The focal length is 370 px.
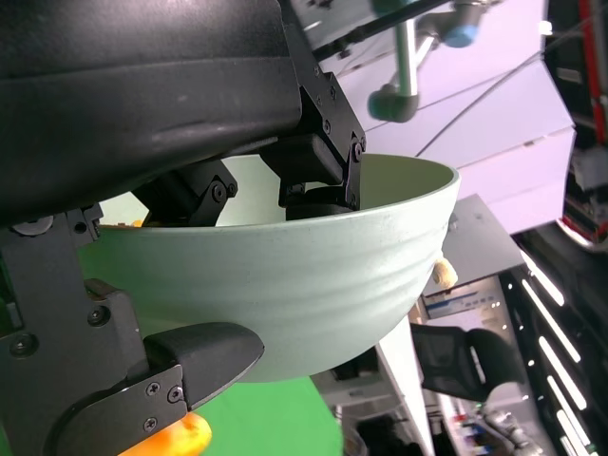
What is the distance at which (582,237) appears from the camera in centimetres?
421.4

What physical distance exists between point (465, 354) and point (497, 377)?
17.2 centimetres

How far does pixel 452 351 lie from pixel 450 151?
101.0 cm

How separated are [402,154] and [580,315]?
3.98 m

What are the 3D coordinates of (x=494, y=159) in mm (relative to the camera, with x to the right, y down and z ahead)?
(902, -342, 1822)

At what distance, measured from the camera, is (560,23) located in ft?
11.48

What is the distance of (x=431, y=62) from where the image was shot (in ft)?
5.47

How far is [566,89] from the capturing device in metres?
3.84

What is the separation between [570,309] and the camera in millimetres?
4528

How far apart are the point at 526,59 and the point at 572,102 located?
2795mm

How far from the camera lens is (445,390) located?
179.3 centimetres

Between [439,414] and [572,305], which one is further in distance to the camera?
[572,305]

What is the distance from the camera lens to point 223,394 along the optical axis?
0.45 meters

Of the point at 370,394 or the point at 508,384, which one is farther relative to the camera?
the point at 508,384

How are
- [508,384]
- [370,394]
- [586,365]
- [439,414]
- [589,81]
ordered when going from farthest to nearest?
[586,365] > [589,81] > [439,414] > [508,384] > [370,394]

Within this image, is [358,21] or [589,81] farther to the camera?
[589,81]

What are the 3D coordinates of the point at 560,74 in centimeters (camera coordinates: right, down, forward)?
(262.0, -161.6, 385.9)

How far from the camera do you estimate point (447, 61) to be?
167.0 cm

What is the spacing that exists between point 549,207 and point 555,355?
3166 millimetres

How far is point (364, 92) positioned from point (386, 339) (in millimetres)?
1095

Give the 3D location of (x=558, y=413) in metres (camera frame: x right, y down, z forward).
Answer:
(2.816, 2.106, 4.194)

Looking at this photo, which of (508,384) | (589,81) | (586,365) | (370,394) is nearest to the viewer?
(370,394)

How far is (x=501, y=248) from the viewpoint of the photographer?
4.608 feet
